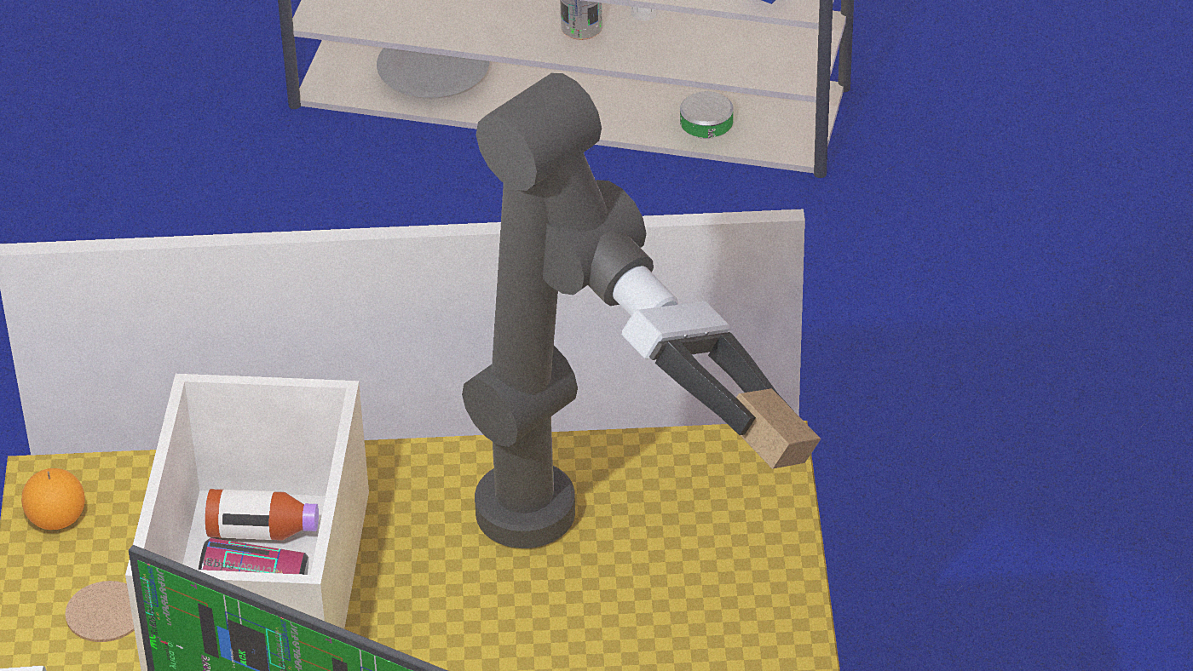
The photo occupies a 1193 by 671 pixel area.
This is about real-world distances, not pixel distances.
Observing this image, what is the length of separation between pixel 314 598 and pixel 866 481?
60.00 inches

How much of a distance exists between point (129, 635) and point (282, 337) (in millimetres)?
485

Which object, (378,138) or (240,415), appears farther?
(378,138)

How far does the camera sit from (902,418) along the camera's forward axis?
489.2cm

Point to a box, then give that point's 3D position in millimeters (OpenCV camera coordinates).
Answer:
[777,430], at (174, 92, 3250)

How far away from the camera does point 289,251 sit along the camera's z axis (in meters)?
3.851

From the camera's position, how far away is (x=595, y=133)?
3.309 metres

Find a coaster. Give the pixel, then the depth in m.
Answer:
(100, 612), 3.618 m

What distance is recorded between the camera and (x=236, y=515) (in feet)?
12.011

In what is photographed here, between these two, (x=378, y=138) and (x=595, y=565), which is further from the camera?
(x=378, y=138)

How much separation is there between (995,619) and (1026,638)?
52 mm

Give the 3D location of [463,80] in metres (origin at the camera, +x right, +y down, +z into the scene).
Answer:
(-0.216, -0.413, 5.461)

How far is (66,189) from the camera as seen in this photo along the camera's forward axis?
5.308m

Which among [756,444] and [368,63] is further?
[368,63]

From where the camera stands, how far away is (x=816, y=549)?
3673 mm

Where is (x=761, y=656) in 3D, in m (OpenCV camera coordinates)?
(0.174, 0.338, 3.560)

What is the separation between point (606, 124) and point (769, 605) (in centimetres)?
188.4

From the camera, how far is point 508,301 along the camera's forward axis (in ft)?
11.331

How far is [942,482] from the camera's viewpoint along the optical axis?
4.794 metres
